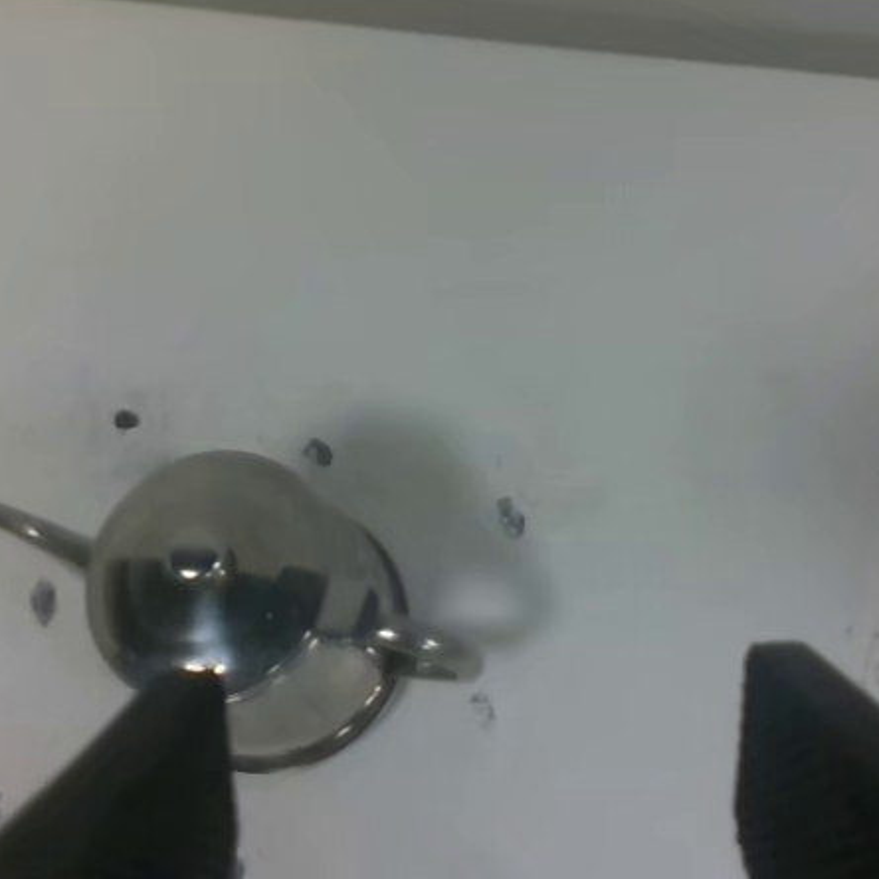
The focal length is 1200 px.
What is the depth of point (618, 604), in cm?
41.2
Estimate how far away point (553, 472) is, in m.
0.433
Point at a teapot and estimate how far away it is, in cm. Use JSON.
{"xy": [220, 592], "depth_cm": 32.4}
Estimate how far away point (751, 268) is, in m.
0.455
